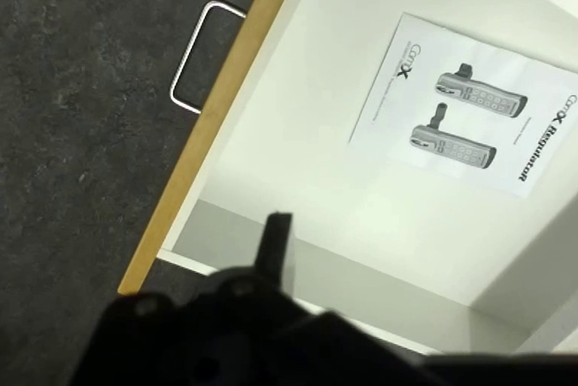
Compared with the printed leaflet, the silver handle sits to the left in the photo.
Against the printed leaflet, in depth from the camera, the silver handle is farther.
